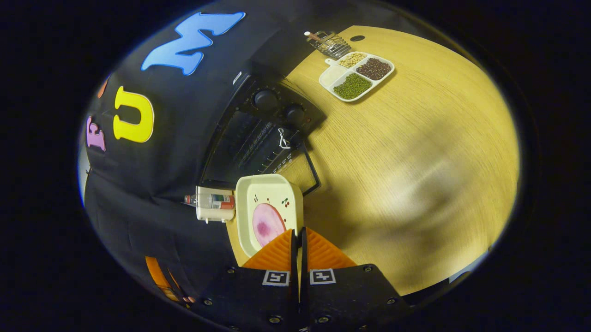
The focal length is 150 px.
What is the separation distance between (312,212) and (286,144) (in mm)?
164

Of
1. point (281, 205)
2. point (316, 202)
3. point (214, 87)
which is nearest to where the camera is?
point (281, 205)

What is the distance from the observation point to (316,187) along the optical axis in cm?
23.0

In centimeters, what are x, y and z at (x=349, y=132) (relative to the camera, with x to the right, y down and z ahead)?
(9.6, -7.7, 25.2)

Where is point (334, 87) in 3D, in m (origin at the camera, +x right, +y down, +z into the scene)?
(0.081, -0.204, 0.271)

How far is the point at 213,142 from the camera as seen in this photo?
0.821 ft

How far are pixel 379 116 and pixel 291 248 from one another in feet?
0.821

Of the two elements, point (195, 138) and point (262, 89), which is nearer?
point (262, 89)

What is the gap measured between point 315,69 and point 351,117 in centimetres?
24.0

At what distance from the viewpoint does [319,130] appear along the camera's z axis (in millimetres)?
306

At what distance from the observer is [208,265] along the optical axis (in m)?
0.746

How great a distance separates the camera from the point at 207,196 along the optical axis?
478 millimetres

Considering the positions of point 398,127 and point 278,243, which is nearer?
point 278,243

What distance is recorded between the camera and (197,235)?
2.975 feet

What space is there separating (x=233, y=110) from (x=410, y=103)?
29.3 centimetres

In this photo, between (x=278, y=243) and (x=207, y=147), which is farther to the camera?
(x=207, y=147)

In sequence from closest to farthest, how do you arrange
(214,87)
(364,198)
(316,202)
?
(364,198) < (316,202) < (214,87)

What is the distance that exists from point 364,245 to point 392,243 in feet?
0.154

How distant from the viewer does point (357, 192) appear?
22.5cm

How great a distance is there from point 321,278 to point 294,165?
25.4 cm

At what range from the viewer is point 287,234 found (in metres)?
0.125

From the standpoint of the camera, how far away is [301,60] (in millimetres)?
379

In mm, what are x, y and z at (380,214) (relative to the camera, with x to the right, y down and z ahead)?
(125, 77, 188)
